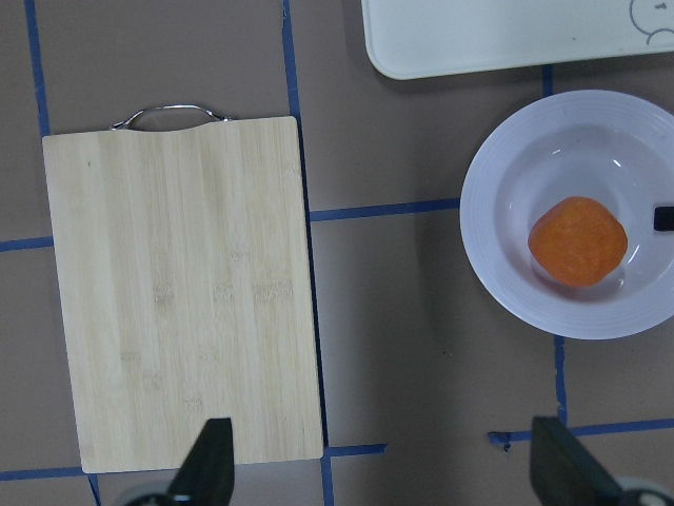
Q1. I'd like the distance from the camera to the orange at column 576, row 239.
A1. Roughly 41.5 centimetres.

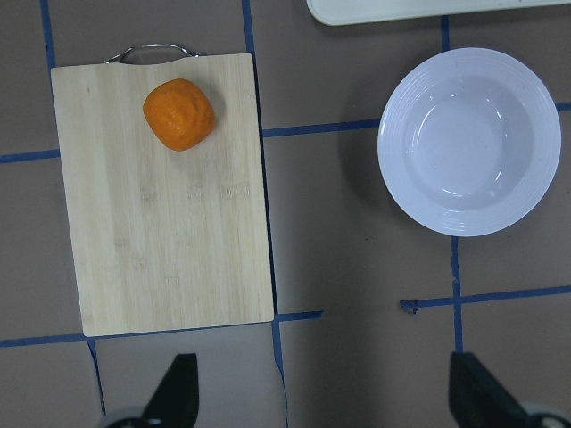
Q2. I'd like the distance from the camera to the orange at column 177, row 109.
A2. Roughly 42.7 centimetres.

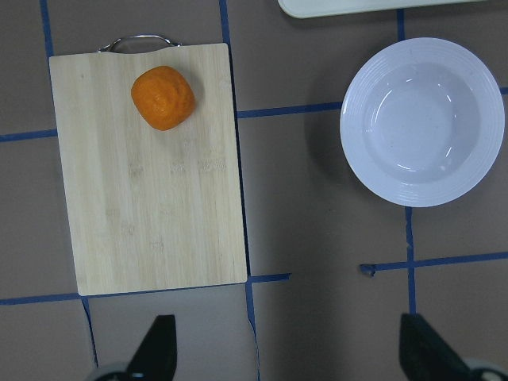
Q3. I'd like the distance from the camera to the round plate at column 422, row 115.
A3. Roughly 51.4 centimetres.

